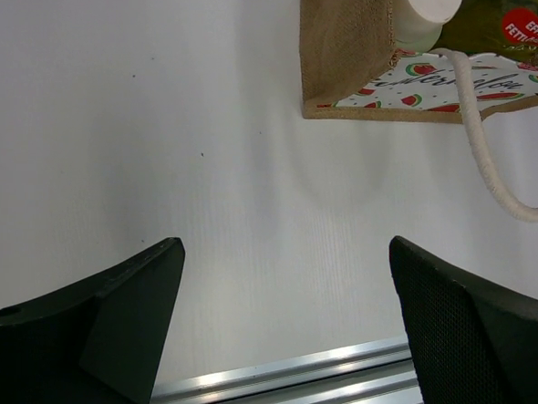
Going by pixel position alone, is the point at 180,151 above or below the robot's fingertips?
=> above
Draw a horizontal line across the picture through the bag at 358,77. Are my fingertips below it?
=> yes
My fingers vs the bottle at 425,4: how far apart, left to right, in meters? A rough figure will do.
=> right 0.09 m
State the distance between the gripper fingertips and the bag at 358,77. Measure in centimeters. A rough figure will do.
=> 16 cm
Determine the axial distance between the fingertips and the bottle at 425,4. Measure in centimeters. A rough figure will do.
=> 16 cm
